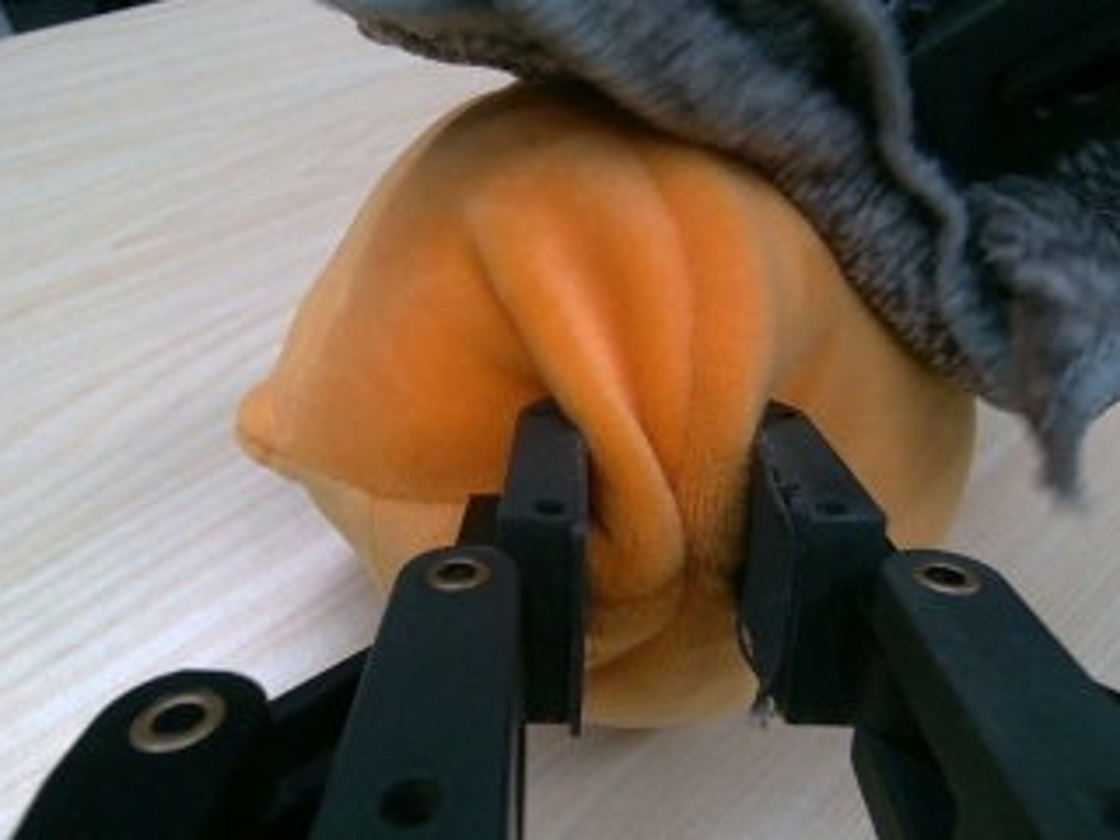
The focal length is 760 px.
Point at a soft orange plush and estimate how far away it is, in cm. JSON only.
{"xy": [579, 264], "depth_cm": 9.2}
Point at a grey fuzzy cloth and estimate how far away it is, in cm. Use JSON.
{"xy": [1107, 271], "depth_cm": 9.2}
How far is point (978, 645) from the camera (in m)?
0.061
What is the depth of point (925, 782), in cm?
6.7
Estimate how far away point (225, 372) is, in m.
0.229
